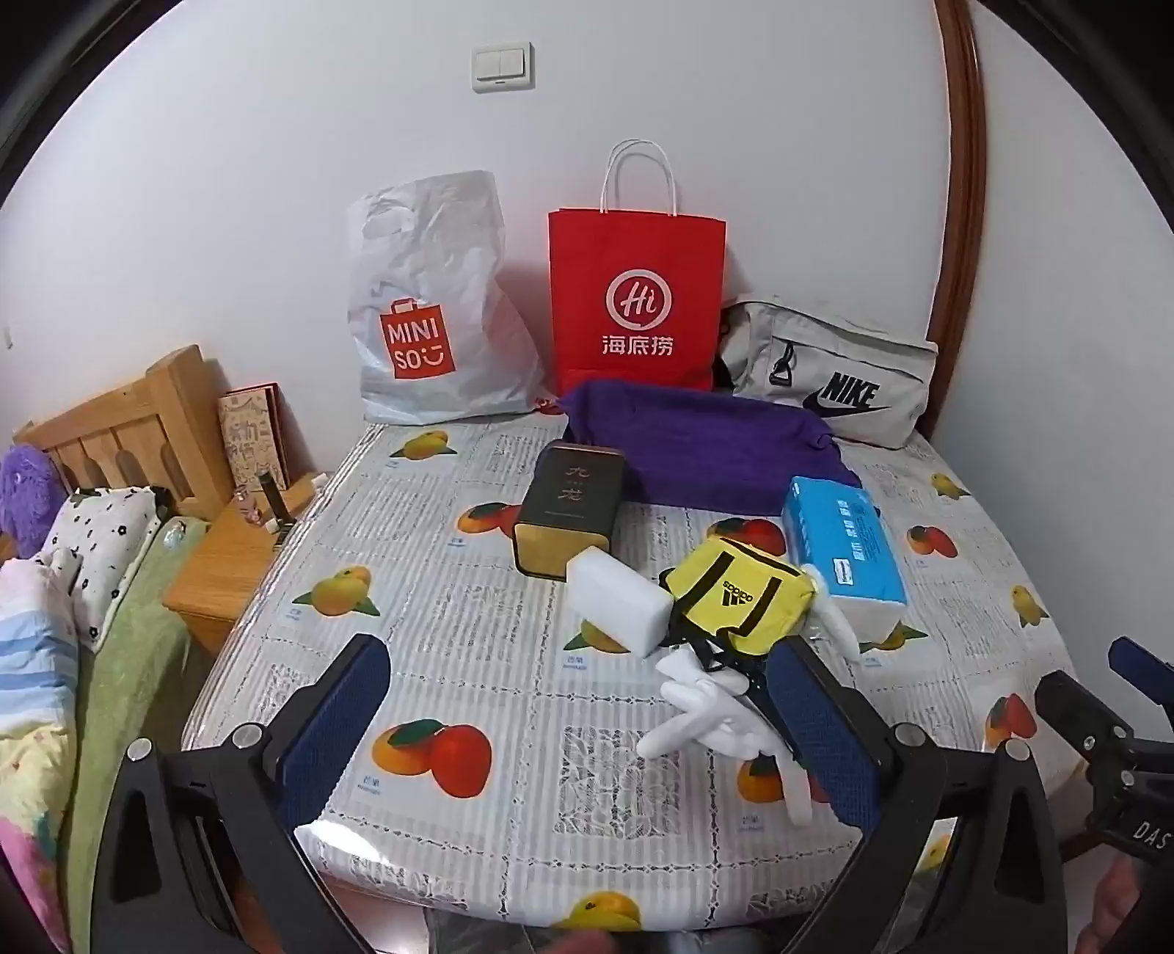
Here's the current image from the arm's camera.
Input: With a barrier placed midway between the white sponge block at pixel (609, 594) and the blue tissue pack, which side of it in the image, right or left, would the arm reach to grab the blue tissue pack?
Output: right
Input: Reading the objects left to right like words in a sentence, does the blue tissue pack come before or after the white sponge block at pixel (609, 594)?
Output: after
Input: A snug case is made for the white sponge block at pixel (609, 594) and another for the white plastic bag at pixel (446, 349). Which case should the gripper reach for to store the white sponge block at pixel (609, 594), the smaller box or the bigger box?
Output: the smaller box
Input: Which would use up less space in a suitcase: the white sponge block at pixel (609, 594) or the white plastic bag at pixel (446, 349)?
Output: the white sponge block
